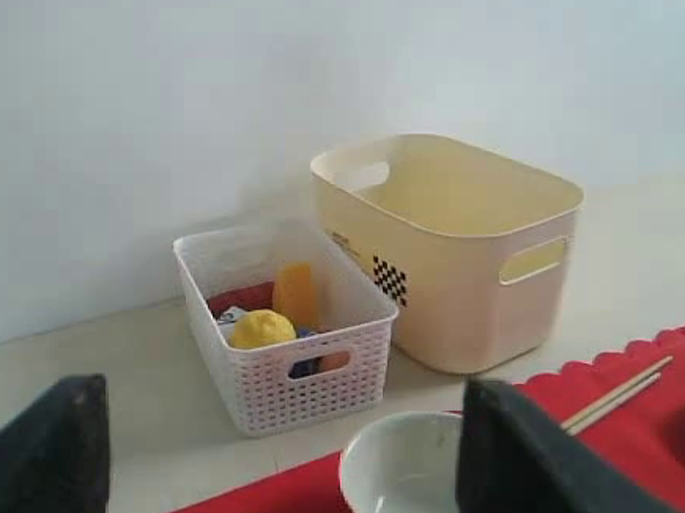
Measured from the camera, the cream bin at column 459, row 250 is 62.3 centimetres away.
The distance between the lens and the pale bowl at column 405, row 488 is 55.4 centimetres.
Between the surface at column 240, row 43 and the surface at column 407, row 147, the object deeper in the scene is the surface at column 407, row 147.
